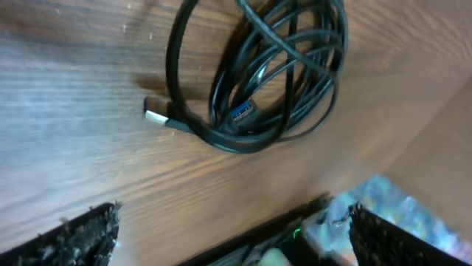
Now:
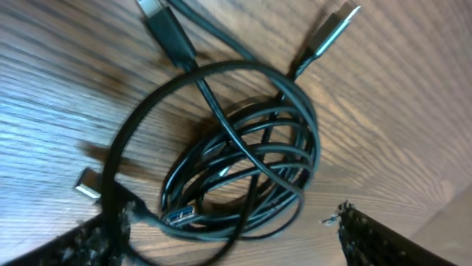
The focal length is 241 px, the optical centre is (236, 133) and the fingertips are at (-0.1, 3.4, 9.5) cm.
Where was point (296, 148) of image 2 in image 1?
[323, 29]
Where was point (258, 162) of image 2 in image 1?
[292, 50]
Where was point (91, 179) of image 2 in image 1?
[152, 107]
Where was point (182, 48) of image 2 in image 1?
out of view
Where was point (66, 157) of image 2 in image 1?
[126, 92]
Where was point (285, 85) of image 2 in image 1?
out of view
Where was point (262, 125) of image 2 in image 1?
[287, 15]
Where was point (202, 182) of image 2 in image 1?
[245, 86]
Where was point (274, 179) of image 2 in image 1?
[310, 66]
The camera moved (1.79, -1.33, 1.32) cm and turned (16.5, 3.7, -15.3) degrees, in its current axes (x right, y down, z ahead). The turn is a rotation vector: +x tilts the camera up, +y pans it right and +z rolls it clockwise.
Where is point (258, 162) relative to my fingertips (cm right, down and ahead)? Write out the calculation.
Match in image 1: (292, 50)
Lens distortion: small
Without the rotation = (292, 50) rotated by (-16.5, -3.7, 15.3) degrees = (283, 137)
Shift in x = 283 - 258 = 25 px
Pixels from centre = 283 - 236 = 47 px
Depth = (focal length * move right - pixels from centre * move ahead) / shift = (241 * 1.79 - 47 * 1.32) / 25 = (431.39 - 62.04) / 25 = 369.35 / 25 = 14.8 cm
Right of the camera = (x - centre x) * depth / focal length = (258 - 236) * 14.8 / 241 = 1.4 cm
Down from the camera = (y - centre y) * depth / focal length = (162 - 133) * 14.8 / 241 = 1.8 cm
From the fingertips = (right, down, depth) - fingertips = (1.4, 1.8, 14.8) - (-0.1, 3.4, 9.5) = (1.5, -1.6, 5.3) cm
Would closing now pinch that exact spot? no
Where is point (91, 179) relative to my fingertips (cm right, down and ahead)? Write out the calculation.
Match in image 1: (152, 107)
Lens distortion: small
Without the rotation = (152, 107) rotated by (-16.5, -3.7, 15.3) degrees = (135, 152)
Shift in x = 135 - 91 = 44 px
Pixels from centre = 135 - 236 = -101 px
Depth = (focal length * move right - pixels from centre * move ahead) / shift = (241 * 1.79 - (-101) * 1.32) / 44 = (431.39 - (-133.32)) / 44 = 564.71 / 44 = 12.8 cm
Right of the camera ~ -7.9 cm
Down from the camera ~ 2.5 cm
From the fingertips = (right, down, depth) - fingertips = (-7.9, 2.5, 12.8) - (-0.1, 3.4, 9.5) = (-7.8, -0.9, 3.3) cm
Would closing now pinch that exact spot? no
